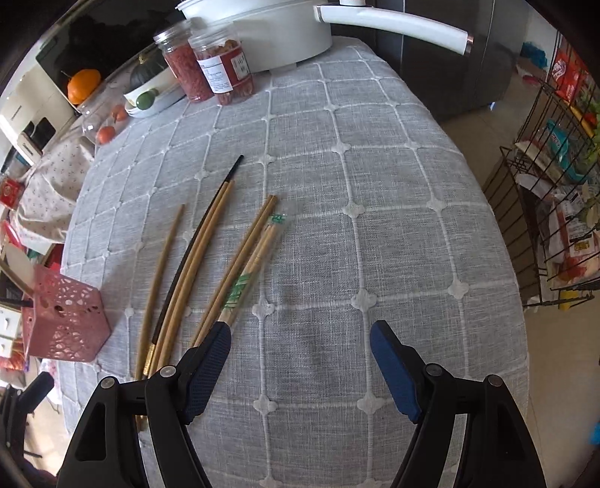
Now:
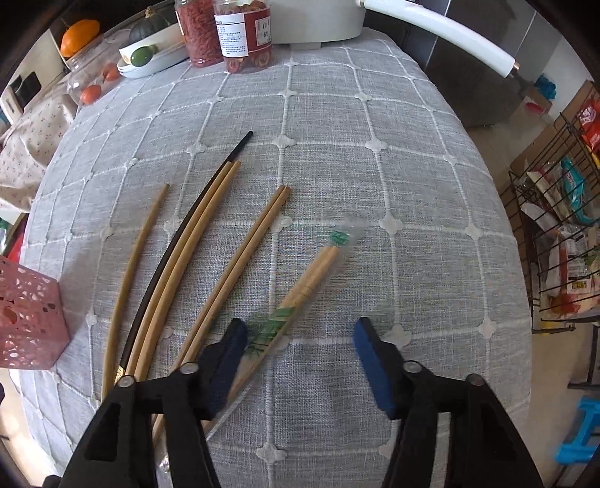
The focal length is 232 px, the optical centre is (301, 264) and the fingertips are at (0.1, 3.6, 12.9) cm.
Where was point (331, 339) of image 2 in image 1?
[308, 304]
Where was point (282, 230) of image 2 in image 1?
[268, 227]
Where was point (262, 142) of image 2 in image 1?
[251, 162]
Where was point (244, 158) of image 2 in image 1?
[238, 177]
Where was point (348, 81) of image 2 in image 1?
[319, 95]
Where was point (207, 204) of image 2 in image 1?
[212, 215]
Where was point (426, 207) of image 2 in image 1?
[386, 190]
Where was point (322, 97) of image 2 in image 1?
[296, 115]
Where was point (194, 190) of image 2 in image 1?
[203, 206]
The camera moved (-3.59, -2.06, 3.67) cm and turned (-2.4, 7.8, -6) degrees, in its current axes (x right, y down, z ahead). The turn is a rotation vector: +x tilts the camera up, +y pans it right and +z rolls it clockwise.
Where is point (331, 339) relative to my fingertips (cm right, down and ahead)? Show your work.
In image 1: (308, 304)
Lens distortion: small
With the camera's turn undone = (308, 304) rotated by (2.4, -7.8, 6) degrees = (273, 293)
Shift in x = 273 - 331 = -58 px
Pixels from centre = 273 - 301 = -28 px
Depth = (focal length × move right - pixels from centre × move ahead) / shift = (232 × (-3.59) - (-28) × 3.67) / (-58) = (-832.88 - (-102.76)) / (-58) = -730.12 / (-58) = 12.6 cm
Right of the camera ≈ 1.7 cm
Down from the camera ≈ 4.3 cm
From the fingertips = (right, down, depth) - fingertips = (1.7, 4.3, 12.6) - (0.1, 3.6, 12.9) = (1.6, 0.7, -0.3) cm
If I closed now, would that point be between the fingertips? yes
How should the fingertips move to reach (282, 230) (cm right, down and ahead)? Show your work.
In image 1: (268, 227)
Lens distortion: small
With the camera's turn undone = (268, 227) rotated by (2.4, -7.8, 6) degrees = (239, 211)
Shift in x = 239 - 282 = -43 px
Pixels from centre = 239 - 301 = -62 px
Depth = (focal length × move right - pixels from centre × move ahead) / shift = (232 × (-3.59) - (-62) × 3.67) / (-43) = (-832.88 - (-227.54)) / (-43) = -605.34 / (-43) = 14.1 cm
Right of the camera = (x - centre x) × depth / focal length = (282 - 301) × 14.1 / 232 = -1.2 cm
Down from the camera = (y - centre y) × depth / focal length = (230 - 264) × 14.1 / 232 = -2.1 cm
From the fingertips = (right, down, depth) - fingertips = (-1.2, -2.1, 14.1) - (0.1, 3.6, 12.9) = (-1.3, -5.7, 1.2) cm
If I closed now, would that point be between the fingertips? no
